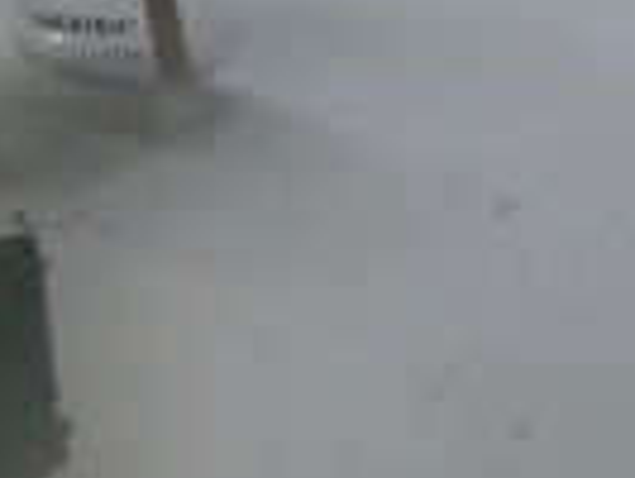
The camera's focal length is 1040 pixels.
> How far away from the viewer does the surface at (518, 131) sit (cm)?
31.6
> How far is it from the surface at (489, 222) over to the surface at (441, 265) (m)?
0.024
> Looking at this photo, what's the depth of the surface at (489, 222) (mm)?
271
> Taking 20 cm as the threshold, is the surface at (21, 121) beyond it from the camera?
Yes
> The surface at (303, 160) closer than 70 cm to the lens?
Yes
